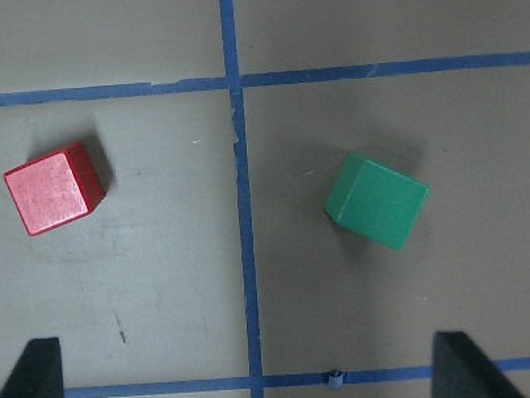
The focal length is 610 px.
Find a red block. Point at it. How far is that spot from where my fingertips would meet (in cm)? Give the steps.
Where the fingertips would meet: at (242, 348), depth ≈ 16.0 cm
Red block: at (55, 189), depth ≈ 41.5 cm
Ahead = object depth - fingertip depth = 41.5 - 16.0 = 25.5 cm
Right of the fingertips ≈ -10.8 cm
Down from the fingertips ≈ -1.7 cm
Distance = √(ahead² + right² + down²) = √(25.5² + (-10.8)² + (-1.7)²) = 27.7 cm
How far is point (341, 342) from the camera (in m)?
0.475
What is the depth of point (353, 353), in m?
0.476
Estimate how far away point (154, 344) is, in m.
0.479
